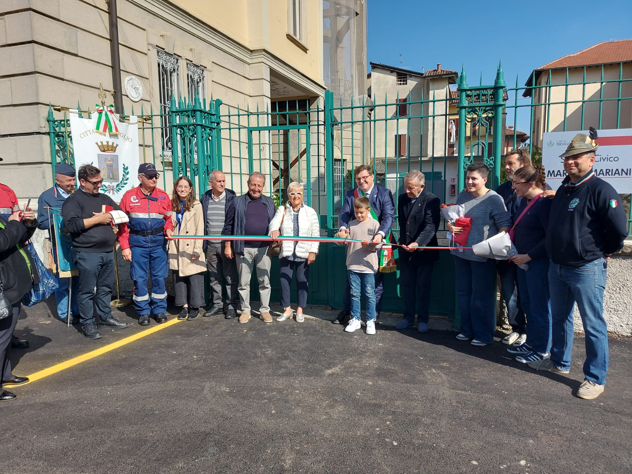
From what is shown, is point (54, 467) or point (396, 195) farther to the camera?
point (396, 195)

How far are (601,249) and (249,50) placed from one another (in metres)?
10.9

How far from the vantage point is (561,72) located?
21.2 meters

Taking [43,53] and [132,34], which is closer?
[43,53]

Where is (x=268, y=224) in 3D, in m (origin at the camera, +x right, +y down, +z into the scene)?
(-0.62, -0.16, 5.50)

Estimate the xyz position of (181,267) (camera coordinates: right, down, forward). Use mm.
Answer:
(-1770, 397, 5543)

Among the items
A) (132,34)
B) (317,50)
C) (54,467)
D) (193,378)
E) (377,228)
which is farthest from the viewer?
(317,50)

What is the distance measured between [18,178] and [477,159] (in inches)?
283

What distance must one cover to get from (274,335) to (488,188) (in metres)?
3.08

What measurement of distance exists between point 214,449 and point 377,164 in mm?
12286

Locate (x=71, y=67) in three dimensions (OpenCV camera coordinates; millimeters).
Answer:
(-4068, -2826, 6984)

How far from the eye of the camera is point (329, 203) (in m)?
5.77

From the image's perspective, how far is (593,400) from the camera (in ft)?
11.2

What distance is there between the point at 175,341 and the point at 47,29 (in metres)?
5.45

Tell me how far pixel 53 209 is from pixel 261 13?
8.92 metres

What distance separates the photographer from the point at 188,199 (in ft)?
18.3

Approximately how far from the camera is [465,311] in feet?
15.5

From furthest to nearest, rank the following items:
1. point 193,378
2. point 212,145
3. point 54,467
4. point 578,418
point 212,145, point 193,378, point 578,418, point 54,467

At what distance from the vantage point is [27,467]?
2.63m

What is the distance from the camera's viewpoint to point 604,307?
489cm

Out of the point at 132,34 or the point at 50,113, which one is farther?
the point at 132,34

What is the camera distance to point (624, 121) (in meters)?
17.2

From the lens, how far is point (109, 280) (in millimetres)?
5238
